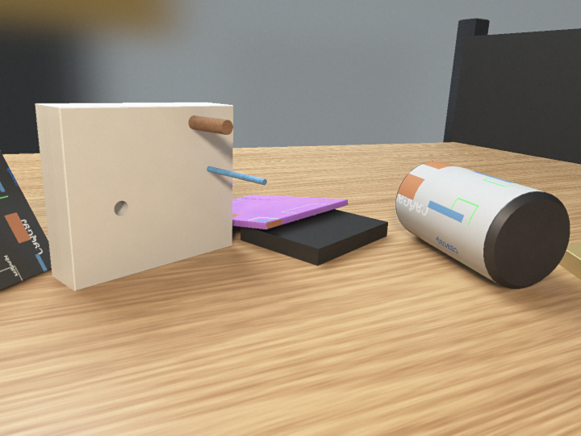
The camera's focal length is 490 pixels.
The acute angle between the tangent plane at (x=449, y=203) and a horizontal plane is 64 degrees.
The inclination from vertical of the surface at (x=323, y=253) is 1 degree.
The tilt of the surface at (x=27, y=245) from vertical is 31 degrees.
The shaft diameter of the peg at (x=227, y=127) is 0.9cm.
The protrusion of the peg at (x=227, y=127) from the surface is 3.4cm.
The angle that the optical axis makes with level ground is 16 degrees.
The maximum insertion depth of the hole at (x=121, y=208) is 0.8cm.
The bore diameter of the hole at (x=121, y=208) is 1.0cm.
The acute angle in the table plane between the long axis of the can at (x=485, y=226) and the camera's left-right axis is 73 degrees.
